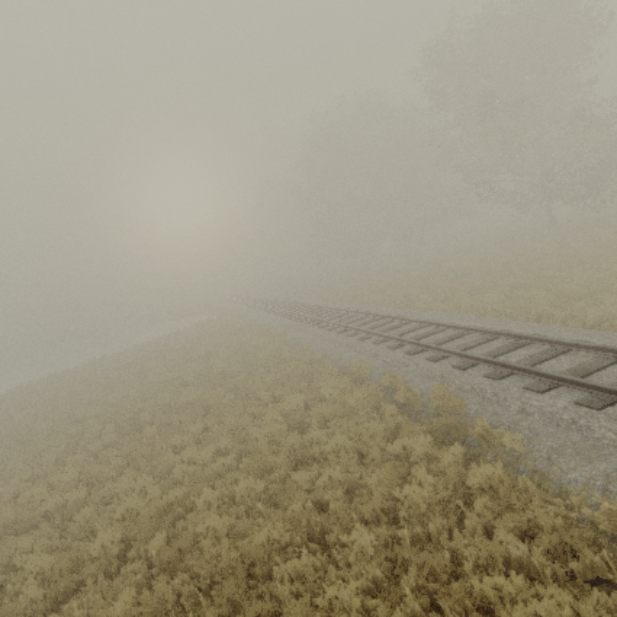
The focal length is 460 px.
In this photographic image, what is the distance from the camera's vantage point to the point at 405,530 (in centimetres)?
714

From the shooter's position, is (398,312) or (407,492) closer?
(407,492)

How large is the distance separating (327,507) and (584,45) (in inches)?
1296

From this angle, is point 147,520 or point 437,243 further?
point 437,243

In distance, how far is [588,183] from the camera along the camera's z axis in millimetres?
30527

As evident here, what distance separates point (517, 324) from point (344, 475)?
835 cm

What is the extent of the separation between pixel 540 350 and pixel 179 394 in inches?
556

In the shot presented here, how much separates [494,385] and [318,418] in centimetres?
437

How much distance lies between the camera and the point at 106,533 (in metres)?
8.93

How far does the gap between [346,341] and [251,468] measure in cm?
866

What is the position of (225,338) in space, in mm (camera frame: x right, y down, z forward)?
(-5261, 1839, 28719)

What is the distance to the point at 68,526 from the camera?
32.7 ft

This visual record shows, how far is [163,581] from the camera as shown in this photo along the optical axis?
7.43 meters

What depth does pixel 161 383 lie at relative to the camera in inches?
855

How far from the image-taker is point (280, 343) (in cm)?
2284

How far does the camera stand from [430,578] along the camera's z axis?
249 inches

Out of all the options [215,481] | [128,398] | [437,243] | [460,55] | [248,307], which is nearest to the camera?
[215,481]

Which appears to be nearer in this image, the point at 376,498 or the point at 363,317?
the point at 376,498

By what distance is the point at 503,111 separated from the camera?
1152 inches

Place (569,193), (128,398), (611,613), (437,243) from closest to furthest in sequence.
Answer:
1. (611,613)
2. (128,398)
3. (569,193)
4. (437,243)

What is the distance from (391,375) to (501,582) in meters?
7.05
